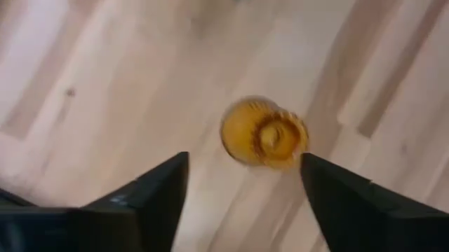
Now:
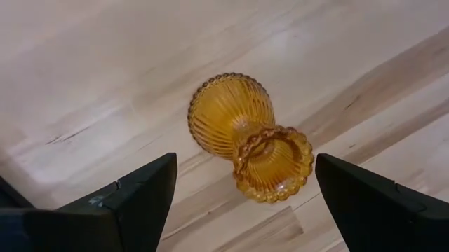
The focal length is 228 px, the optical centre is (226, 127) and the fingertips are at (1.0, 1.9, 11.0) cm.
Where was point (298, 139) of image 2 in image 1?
[291, 120]
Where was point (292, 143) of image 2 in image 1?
[290, 125]
